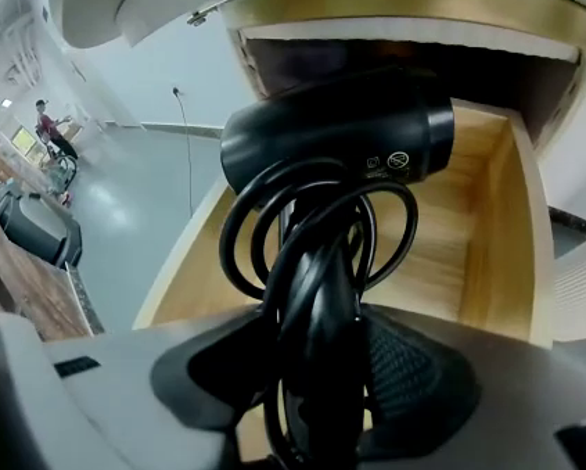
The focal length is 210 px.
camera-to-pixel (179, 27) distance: 60.8 centimetres
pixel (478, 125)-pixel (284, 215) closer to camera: pixel (284, 215)
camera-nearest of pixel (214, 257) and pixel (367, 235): pixel (367, 235)
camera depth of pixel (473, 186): 16.8 centimetres
